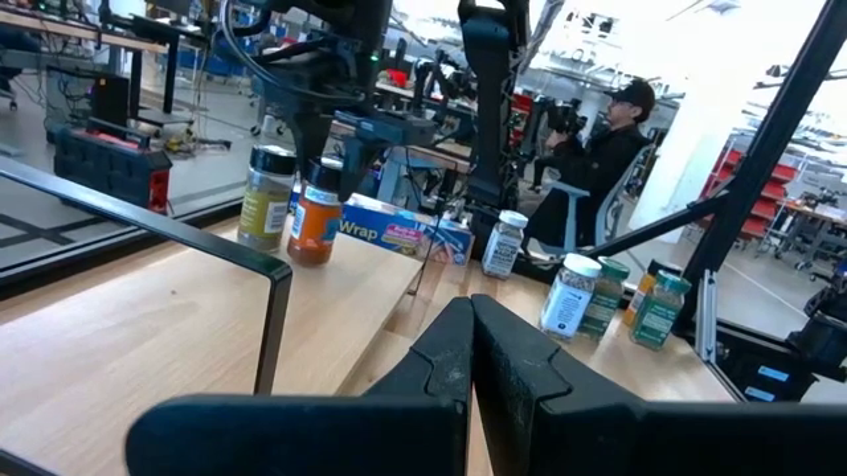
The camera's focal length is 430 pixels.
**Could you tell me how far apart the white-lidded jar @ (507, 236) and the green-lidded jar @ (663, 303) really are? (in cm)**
24.3 cm

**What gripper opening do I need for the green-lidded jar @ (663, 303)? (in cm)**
4.9 cm

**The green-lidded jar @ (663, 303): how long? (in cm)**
11.1 cm

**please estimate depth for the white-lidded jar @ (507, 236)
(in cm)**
68.2 cm

